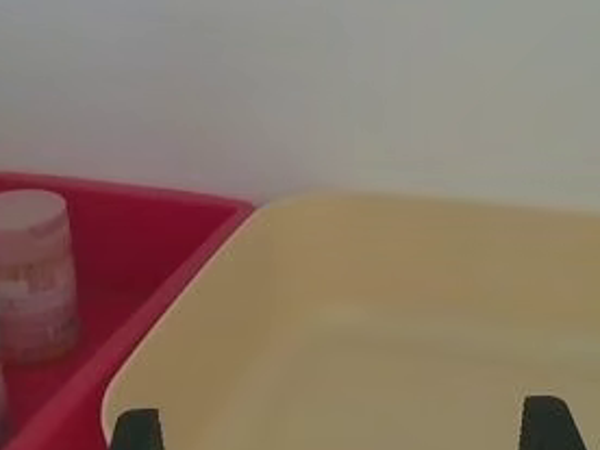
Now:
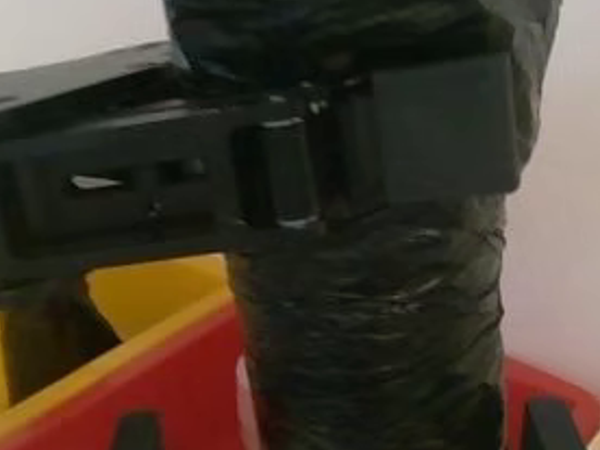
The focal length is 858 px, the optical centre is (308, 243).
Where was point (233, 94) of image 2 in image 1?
moved
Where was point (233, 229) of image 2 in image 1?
moved
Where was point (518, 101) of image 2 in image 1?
moved
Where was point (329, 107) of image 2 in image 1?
moved
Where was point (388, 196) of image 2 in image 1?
moved
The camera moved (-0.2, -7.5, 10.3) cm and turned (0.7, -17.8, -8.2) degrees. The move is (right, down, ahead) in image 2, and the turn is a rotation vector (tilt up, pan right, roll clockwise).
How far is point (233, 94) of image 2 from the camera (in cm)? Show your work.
In image 1: it moved, so can't triangulate
Estimated depth ≈ 12.7 cm
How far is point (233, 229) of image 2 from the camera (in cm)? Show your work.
In image 1: it moved, so can't triangulate
Estimated depth ≈ 12.7 cm
